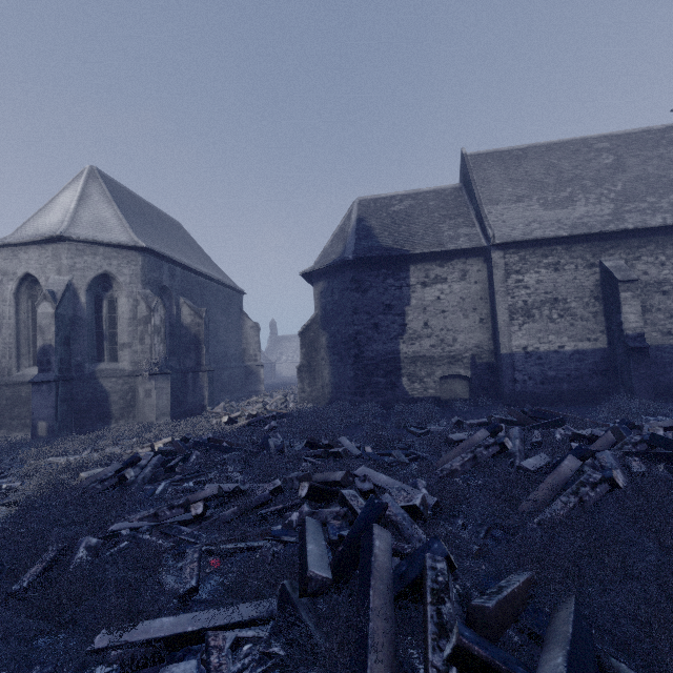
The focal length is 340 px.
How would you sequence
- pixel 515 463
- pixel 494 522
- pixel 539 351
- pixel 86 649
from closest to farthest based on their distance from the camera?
1. pixel 86 649
2. pixel 494 522
3. pixel 515 463
4. pixel 539 351

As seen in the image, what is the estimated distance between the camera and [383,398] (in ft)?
50.5

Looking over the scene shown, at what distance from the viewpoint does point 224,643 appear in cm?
270

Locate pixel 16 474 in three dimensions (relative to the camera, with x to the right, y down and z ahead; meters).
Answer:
(-7.41, 3.20, 7.79)

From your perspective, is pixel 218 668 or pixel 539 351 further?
pixel 539 351

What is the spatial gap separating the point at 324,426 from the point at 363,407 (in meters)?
4.37

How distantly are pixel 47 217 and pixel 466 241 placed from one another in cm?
1760

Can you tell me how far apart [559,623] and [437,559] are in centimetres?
87

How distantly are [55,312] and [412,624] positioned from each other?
13.9 m

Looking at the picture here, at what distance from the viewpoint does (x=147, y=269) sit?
1468 centimetres

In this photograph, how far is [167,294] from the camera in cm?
1614

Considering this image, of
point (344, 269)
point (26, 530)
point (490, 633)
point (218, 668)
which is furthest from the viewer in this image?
point (344, 269)

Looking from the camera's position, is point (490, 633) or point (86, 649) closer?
point (490, 633)

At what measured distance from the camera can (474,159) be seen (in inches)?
714

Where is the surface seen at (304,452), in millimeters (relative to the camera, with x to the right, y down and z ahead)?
(-753, 2727, 7898)

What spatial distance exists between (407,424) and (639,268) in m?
11.6

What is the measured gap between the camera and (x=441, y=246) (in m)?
15.0

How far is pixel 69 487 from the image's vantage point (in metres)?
5.99

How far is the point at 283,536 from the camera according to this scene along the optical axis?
170 inches

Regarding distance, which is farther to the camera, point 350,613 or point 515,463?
point 515,463

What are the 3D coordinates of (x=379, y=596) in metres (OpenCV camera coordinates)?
(0.33, 2.03, 2.63)

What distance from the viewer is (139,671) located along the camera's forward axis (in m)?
2.69

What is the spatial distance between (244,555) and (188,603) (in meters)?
1.03
